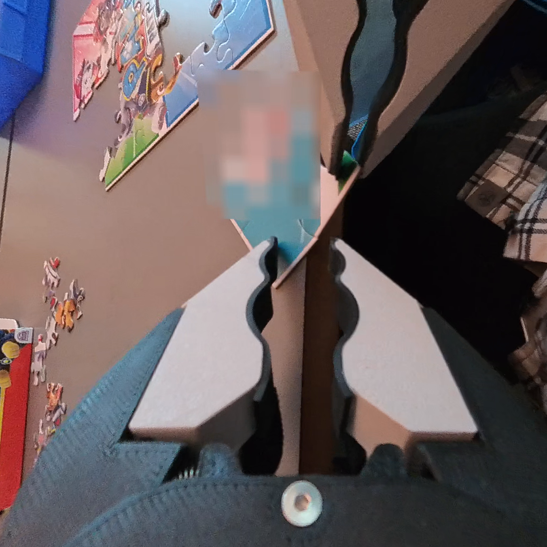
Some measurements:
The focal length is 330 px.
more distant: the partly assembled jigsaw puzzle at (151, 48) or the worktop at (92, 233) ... worktop
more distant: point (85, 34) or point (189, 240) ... point (85, 34)
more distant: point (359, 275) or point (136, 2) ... point (136, 2)
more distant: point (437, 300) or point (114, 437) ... point (437, 300)
